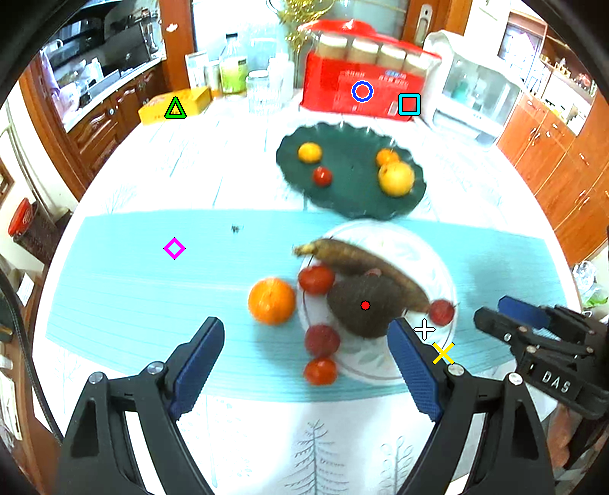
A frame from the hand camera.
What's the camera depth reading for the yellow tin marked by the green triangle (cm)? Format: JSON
{"estimate_cm": 42.3}
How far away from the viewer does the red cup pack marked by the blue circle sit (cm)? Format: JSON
{"estimate_cm": 41.4}
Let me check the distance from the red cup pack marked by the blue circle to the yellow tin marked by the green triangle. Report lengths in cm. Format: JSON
{"estimate_cm": 44.4}
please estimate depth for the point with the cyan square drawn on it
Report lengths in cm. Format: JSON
{"estimate_cm": 43.7}
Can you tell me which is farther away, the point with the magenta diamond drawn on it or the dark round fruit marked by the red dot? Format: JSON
{"estimate": "point with the magenta diamond drawn on it"}
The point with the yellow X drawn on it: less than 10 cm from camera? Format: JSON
{"estimate": false}
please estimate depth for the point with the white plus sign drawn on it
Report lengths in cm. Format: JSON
{"estimate_cm": 23.4}
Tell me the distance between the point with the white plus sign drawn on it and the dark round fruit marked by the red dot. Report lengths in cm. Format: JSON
{"estimate_cm": 10.3}
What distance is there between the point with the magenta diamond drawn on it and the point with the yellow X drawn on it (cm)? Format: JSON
{"estimate_cm": 35.0}
